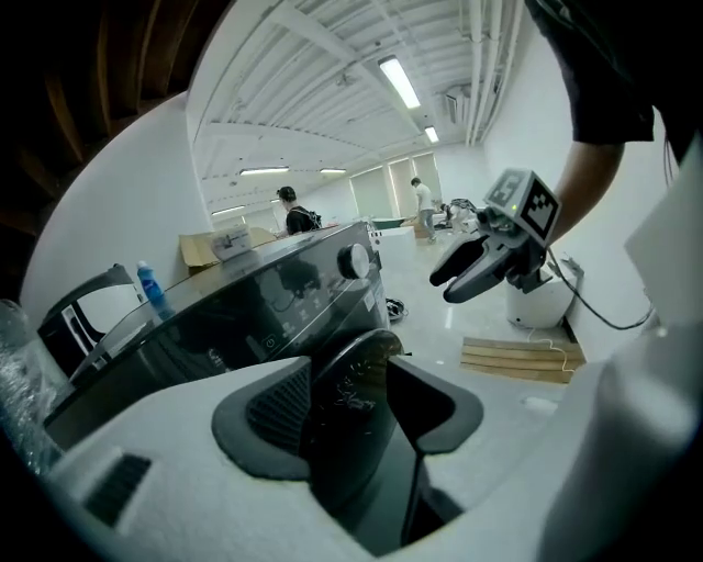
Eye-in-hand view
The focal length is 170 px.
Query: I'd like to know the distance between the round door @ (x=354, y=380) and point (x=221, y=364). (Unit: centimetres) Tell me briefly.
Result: They're about 16.8 cm apart.
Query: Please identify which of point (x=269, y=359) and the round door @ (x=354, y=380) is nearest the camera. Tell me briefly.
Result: Point (x=269, y=359).
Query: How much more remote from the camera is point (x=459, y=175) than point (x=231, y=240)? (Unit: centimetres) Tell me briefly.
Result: Roughly 352.0 cm.
